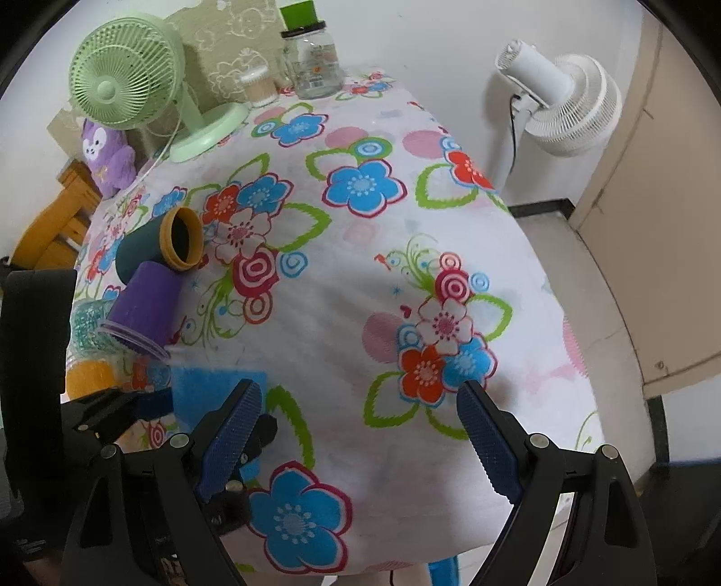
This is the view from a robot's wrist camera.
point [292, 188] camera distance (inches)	10.7
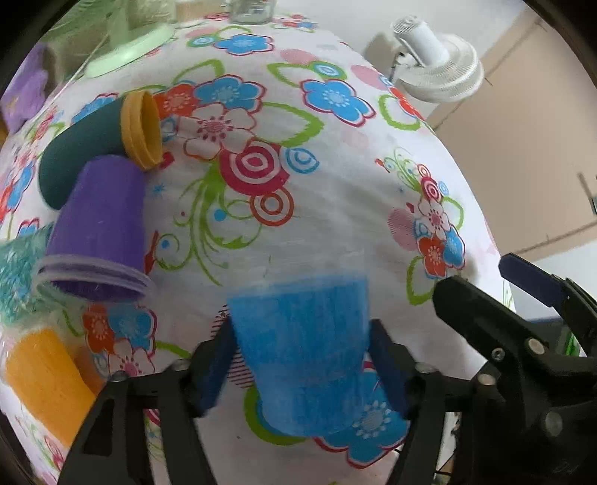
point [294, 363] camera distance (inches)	3.3
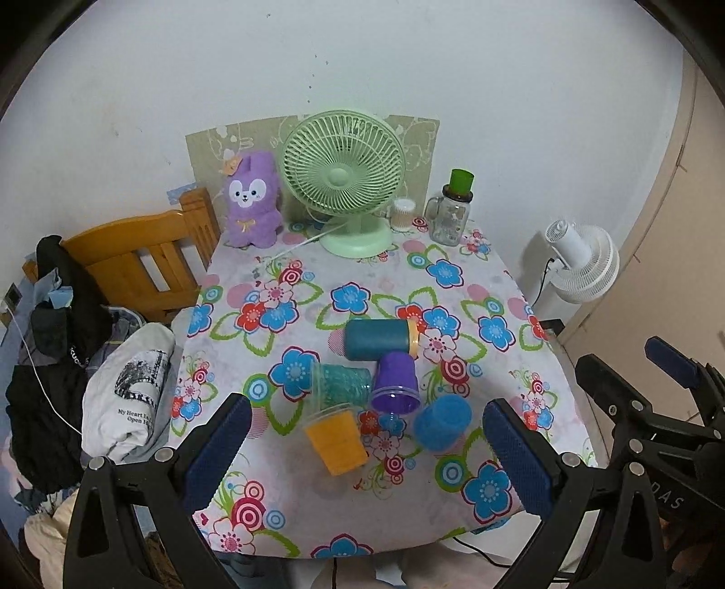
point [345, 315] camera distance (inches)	20.0
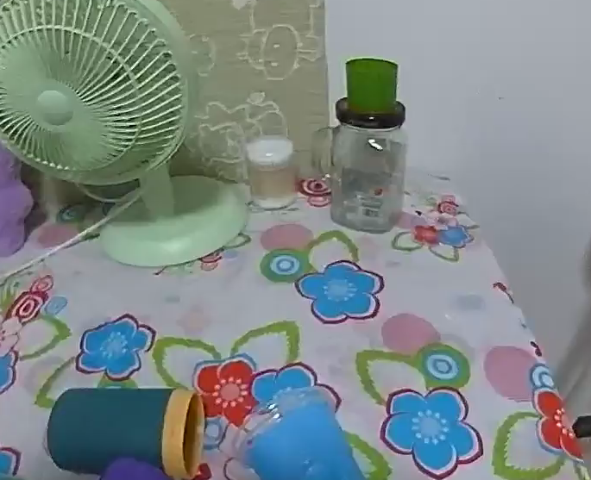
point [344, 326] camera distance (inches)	18.9
